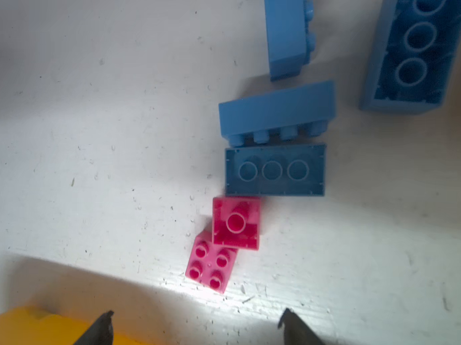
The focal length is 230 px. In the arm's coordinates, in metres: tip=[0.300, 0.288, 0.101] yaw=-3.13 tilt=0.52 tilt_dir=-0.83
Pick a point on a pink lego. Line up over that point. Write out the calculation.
Pink lego: pixel (212, 259)
Spot straight below the gripper: (231, 264)
Offset right in the picture ≈ -0.014 m
Offset up in the picture ≈ 0.001 m
Picture right, in the arm's axes = (cos(yaw), sin(yaw)) = (cos(-3.13), sin(-3.13)) = (-1.000, -0.012)
Picture up, in the arm's axes = (-sin(yaw), cos(yaw)) = (0.012, -1.000)
Move = offset right × picture right + offset up × picture up = -0.014 × (-1.000, -0.012) + 0.001 × (0.012, -1.000) = (0.014, -0.001) m
Goal = tip + move = (0.300, 0.288) + (0.014, -0.001) = (0.314, 0.287) m
Length of the move = √(0.014² + (-0.001)²) = 0.014 m
Lined up before moving (within 0.02 m)? 0.014 < 0.02, so yes
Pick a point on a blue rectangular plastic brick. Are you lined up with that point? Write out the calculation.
Blue rectangular plastic brick: pixel (419, 27)
Spot straight below the gripper: (231, 264)
Offset right in the picture ≈ 0.096 m
Offset up in the picture ≈ 0.128 m
Picture right, in the arm's axes = (cos(yaw), sin(yaw)) = (cos(-3.13), sin(-3.13)) = (-1.000, -0.012)
Picture up, in the arm's axes = (-sin(yaw), cos(yaw)) = (0.012, -1.000)
Move = offset right × picture right + offset up × picture up = 0.096 × (-1.000, -0.012) + 0.128 × (0.012, -1.000) = (-0.094, -0.129) m
Goal = tip + move = (0.300, 0.288) + (-0.094, -0.129) = (0.206, 0.159) m
Length of the move = √((-0.094)² + (-0.129)²) = 0.160 m
Lined up (within 0.02 m)? 0.160 ≥ 0.02, so no
